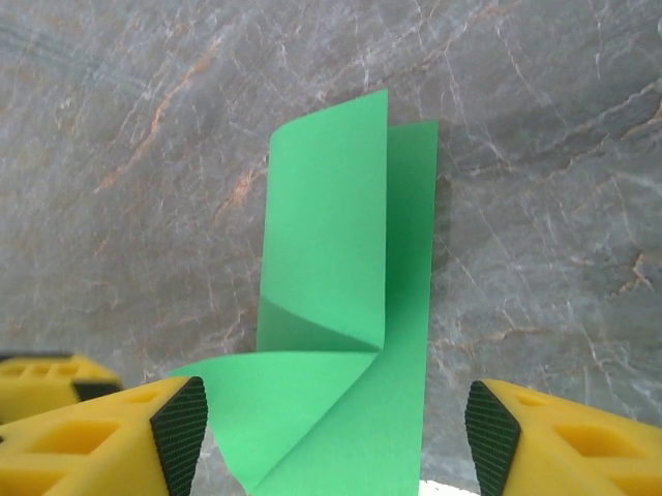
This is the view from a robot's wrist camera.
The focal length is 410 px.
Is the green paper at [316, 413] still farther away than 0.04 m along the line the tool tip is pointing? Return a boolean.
true

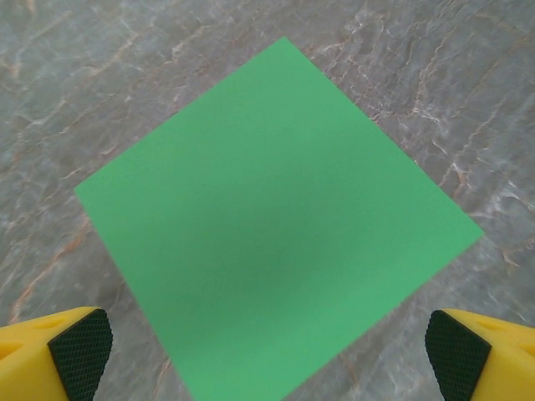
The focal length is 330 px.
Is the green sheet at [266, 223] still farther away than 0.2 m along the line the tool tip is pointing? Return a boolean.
false

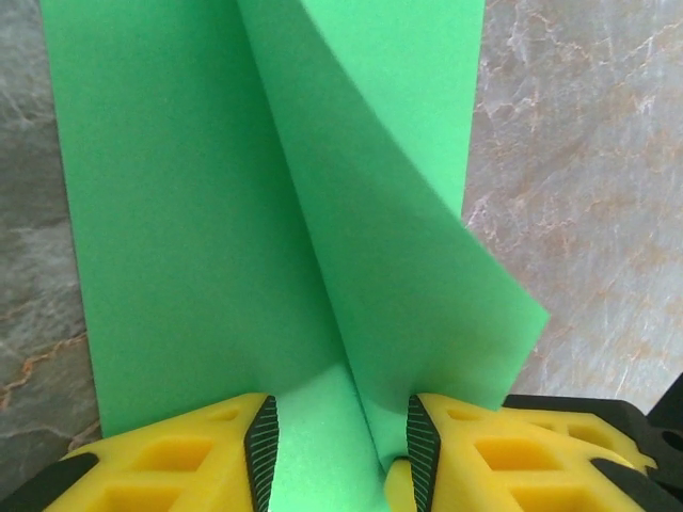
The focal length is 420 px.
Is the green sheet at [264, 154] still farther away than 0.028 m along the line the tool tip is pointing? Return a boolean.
false

